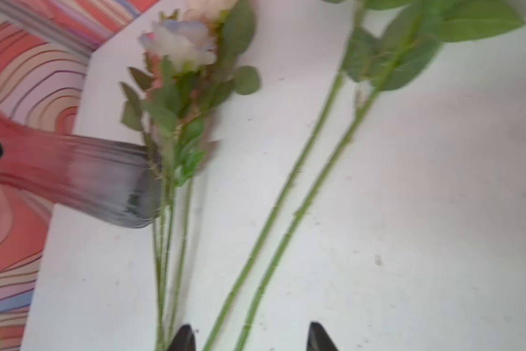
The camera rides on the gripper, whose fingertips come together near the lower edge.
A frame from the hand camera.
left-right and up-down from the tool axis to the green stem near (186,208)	Left 6.6 centimeters; down 12.8 centimeters
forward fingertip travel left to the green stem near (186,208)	25.1 centimeters
